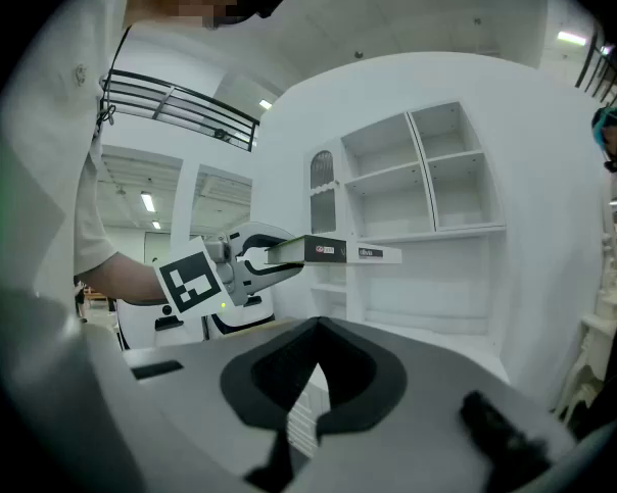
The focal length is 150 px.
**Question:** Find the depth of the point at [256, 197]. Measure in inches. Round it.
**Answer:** About 79 inches

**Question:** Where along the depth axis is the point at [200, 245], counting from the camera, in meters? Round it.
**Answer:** About 0.16 meters

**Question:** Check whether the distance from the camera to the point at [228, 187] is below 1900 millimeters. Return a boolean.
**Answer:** False

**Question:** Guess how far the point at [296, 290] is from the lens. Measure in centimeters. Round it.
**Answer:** About 139 centimeters

